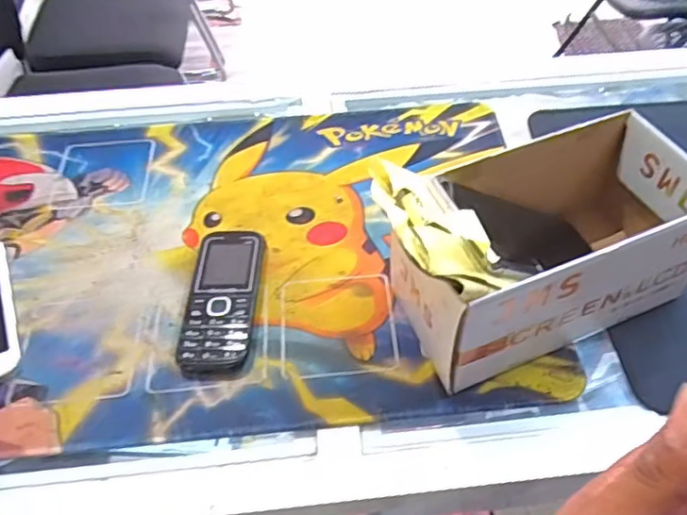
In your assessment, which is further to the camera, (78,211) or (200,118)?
(200,118)

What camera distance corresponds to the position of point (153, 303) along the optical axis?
1.417 ft

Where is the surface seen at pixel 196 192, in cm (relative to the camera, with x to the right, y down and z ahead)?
(-11.7, -5.2, 50.1)

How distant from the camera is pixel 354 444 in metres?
0.360

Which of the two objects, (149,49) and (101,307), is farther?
(149,49)

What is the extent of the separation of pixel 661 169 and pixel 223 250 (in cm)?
30.2

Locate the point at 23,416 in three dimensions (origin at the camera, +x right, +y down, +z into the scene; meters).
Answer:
(-0.191, 0.095, 0.381)

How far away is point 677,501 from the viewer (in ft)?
0.653

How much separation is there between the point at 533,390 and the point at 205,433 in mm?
200

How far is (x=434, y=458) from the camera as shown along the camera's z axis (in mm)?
354

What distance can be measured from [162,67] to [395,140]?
1.465 metres

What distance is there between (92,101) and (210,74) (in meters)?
1.781

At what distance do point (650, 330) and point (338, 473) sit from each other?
0.735 ft

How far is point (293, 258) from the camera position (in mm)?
452

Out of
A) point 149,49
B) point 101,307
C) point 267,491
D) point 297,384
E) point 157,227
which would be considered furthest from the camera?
point 149,49

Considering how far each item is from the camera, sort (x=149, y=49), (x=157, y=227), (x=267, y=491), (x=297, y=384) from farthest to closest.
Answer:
(x=149, y=49) → (x=157, y=227) → (x=297, y=384) → (x=267, y=491)

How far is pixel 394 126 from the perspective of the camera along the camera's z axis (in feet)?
1.776

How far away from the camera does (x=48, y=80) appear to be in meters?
1.801

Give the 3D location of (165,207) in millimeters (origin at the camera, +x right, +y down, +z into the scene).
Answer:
(-139, -40, 492)

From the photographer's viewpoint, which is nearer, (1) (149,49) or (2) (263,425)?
(2) (263,425)

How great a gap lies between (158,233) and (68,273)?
0.220 feet

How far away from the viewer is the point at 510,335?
343 mm

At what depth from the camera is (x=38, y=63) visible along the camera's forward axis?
1.804 m
